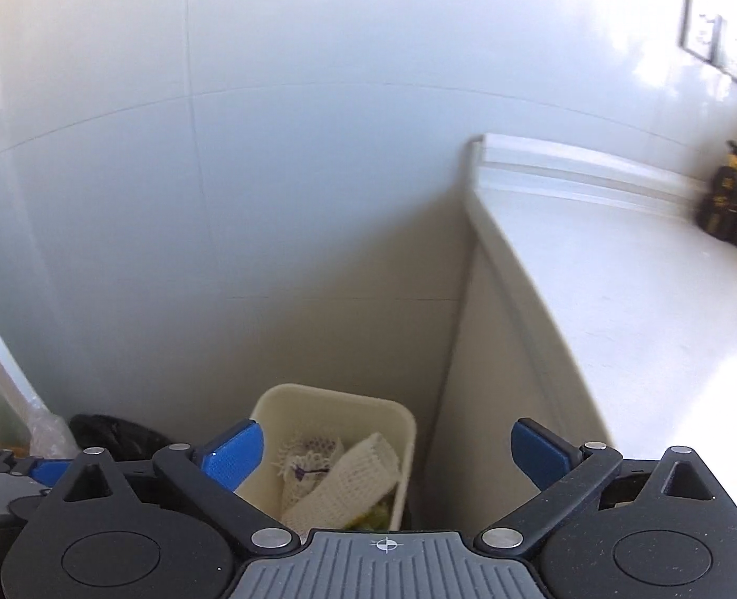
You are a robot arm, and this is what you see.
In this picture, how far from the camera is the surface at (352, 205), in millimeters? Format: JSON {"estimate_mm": 481}
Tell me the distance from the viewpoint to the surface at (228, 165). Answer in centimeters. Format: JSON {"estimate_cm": 44.4}
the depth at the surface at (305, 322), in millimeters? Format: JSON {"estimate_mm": 583}
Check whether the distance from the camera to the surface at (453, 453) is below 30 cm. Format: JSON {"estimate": false}
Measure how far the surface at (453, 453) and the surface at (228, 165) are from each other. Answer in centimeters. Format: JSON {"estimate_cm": 53.4}
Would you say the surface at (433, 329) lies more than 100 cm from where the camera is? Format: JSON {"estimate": false}
